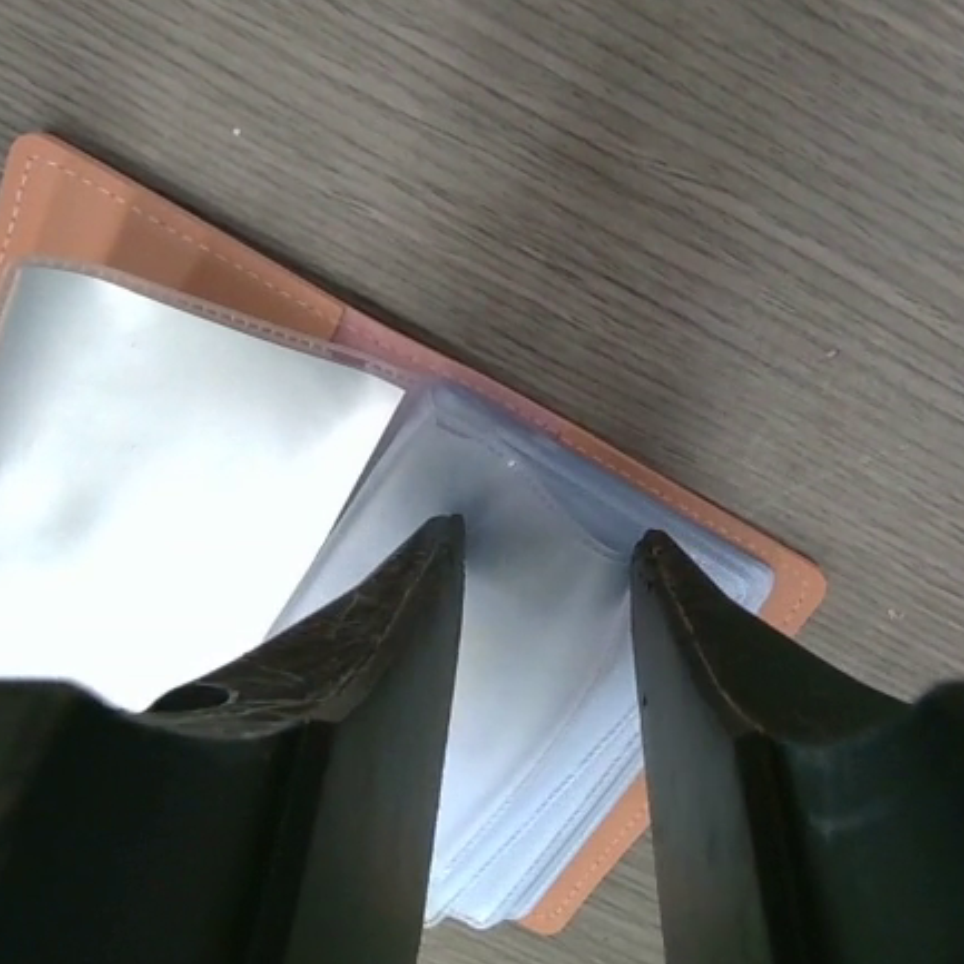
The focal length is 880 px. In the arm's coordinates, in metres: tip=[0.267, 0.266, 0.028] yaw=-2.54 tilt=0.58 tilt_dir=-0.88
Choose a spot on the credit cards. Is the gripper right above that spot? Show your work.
Credit cards: pixel (136, 482)
Going straight down, the gripper lands at: (544, 536)
Offset right in the picture ≈ -0.066 m
Offset up in the picture ≈ 0.012 m
Picture right, in the arm's axes = (cos(yaw), sin(yaw)) = (cos(-2.54), sin(-2.54)) = (-0.824, -0.566)
Picture up, in the arm's axes = (-sin(yaw), cos(yaw)) = (0.566, -0.824)
Move = offset right * picture right + offset up * picture up = -0.066 * (-0.824, -0.566) + 0.012 * (0.566, -0.824) = (0.061, 0.027) m
Goal = tip + move = (0.267, 0.266) + (0.061, 0.027) = (0.328, 0.293) m
Distance to move = sqrt(0.061^2 + 0.027^2) = 0.067 m
Lined up (within 0.02 m)? 0.067 >= 0.02, so no
